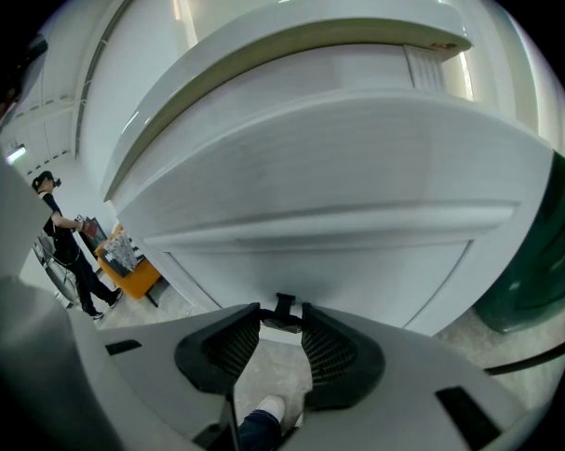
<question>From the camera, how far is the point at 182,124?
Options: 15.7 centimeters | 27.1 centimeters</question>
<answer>15.7 centimeters</answer>
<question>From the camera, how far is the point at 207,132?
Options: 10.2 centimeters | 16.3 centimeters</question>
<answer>16.3 centimeters</answer>
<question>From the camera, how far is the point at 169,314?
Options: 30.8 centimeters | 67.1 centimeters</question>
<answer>67.1 centimeters</answer>
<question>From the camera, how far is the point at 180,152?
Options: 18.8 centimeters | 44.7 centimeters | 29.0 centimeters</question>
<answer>18.8 centimeters</answer>
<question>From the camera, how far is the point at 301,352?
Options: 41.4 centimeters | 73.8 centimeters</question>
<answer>41.4 centimeters</answer>
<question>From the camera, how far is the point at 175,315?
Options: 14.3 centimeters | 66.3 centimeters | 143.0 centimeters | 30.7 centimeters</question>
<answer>66.3 centimeters</answer>
